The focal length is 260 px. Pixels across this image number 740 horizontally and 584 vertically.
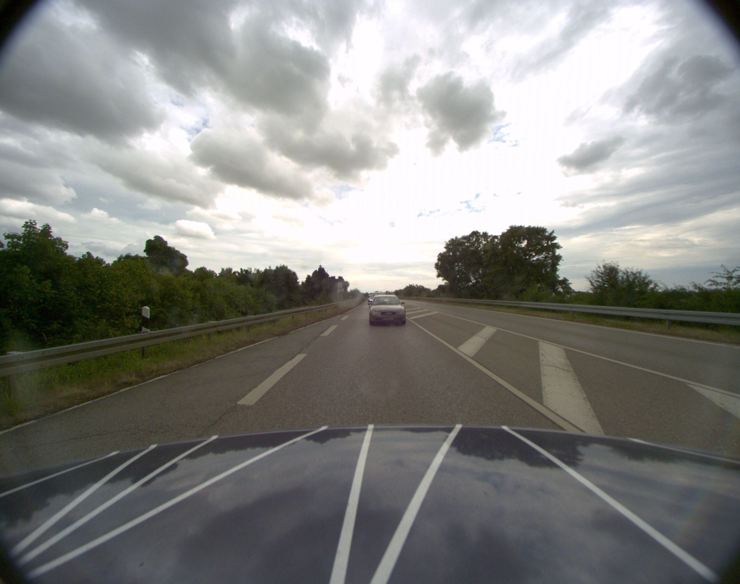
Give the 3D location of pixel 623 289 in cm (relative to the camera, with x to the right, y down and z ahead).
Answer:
(1148, -26, 1185)

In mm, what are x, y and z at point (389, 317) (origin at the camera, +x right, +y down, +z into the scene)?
(836, 1054, 12039)

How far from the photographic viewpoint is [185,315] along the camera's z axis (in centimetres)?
1725

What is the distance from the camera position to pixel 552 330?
10.2m

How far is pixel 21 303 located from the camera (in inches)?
418

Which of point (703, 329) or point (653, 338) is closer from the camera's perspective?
point (653, 338)

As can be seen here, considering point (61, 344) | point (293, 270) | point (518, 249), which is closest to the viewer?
point (61, 344)

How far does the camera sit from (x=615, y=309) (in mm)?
11718

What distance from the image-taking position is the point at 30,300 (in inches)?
420

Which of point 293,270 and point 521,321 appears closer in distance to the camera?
point 521,321

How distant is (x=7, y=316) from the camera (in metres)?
10.0

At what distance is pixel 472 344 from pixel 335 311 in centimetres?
1284

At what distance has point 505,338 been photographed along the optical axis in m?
8.77

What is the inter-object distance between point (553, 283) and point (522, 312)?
461 inches

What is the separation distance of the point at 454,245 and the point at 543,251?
1136 cm

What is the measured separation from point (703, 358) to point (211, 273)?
69.8 metres

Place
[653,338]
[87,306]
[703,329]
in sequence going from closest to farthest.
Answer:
1. [653,338]
2. [703,329]
3. [87,306]

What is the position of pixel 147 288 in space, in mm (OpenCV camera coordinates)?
(-13987, -424, 16212)

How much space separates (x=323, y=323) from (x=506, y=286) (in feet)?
68.1

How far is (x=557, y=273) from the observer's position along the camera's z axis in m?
26.5

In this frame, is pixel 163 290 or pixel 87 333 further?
pixel 163 290

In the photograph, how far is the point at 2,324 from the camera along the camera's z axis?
9.87 metres

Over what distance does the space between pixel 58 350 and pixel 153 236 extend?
1559cm
